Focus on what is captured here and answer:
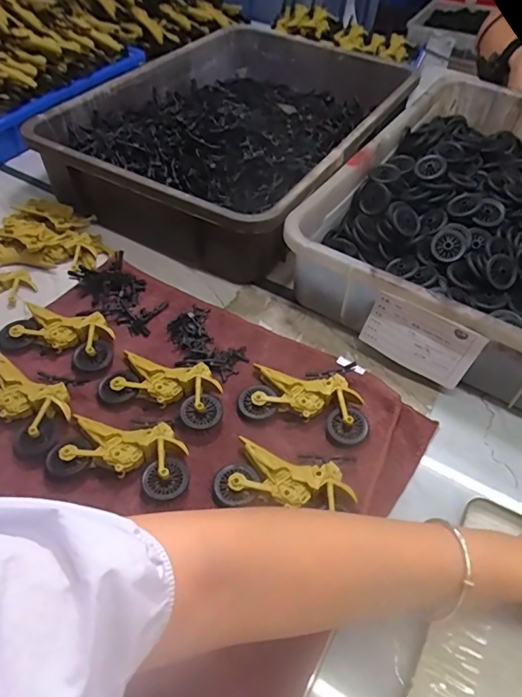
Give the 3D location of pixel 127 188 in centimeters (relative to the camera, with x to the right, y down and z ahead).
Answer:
(-14.7, -17.7, 53.8)

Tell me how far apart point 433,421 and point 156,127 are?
0.499m

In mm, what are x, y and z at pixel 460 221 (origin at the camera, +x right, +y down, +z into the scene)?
(224, -143, 545)

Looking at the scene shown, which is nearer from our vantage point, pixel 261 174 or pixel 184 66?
pixel 261 174

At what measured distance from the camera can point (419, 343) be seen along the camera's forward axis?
0.462 m

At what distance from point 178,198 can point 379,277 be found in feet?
0.736

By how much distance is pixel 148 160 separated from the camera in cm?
60.4

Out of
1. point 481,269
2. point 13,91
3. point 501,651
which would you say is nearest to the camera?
point 501,651

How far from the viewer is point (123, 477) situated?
1.295 ft

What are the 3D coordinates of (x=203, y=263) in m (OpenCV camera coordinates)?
(-0.069, -0.103, 0.585)

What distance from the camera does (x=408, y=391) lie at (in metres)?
0.483

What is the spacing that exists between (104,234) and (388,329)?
14.71 inches

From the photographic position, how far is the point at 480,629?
33.9 cm

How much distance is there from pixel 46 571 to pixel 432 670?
0.269 metres

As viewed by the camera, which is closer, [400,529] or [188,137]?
[400,529]

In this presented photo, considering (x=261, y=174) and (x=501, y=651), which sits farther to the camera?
(x=261, y=174)

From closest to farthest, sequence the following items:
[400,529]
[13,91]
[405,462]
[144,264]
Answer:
[400,529], [405,462], [144,264], [13,91]

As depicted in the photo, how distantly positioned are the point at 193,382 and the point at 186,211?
0.192 meters

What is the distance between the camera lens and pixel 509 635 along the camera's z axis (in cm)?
33.8

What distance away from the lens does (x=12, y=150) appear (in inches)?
27.75

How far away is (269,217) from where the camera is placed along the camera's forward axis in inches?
19.21

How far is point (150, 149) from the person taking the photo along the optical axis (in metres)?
0.610

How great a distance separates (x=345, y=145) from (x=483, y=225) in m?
0.185
